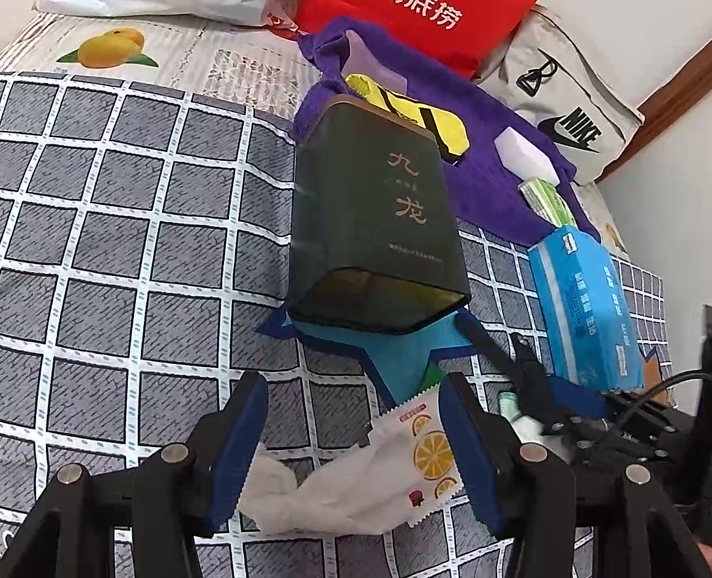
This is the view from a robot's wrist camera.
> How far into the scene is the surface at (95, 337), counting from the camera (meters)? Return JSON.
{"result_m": 0.140}
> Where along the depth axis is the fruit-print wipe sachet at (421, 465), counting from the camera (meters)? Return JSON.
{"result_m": 0.183}
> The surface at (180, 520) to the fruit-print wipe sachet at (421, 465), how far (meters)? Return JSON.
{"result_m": 0.153}
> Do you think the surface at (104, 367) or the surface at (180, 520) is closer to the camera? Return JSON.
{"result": "surface at (180, 520)"}
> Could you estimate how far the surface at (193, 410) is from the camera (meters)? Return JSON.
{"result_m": 0.150}
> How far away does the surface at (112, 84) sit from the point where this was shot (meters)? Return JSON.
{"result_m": 0.172}
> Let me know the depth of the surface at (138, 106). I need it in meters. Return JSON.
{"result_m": 0.179}
